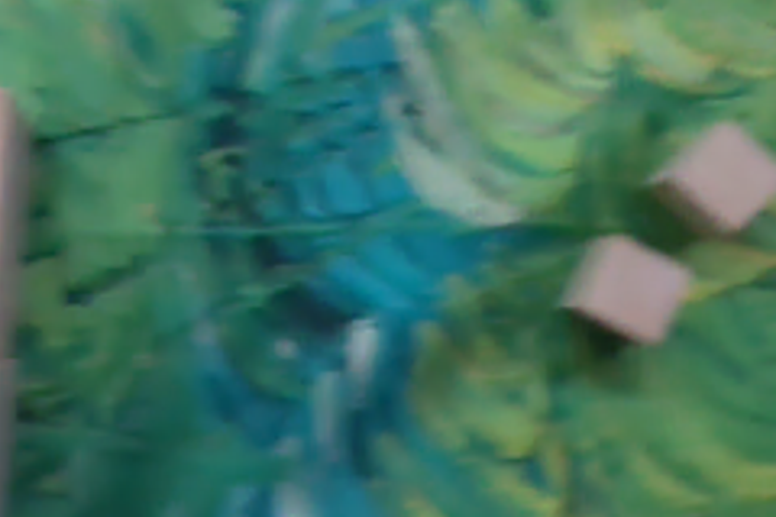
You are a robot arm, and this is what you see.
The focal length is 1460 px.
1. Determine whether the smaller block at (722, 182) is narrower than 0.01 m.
No.
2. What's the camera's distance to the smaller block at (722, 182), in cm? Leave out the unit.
35.2
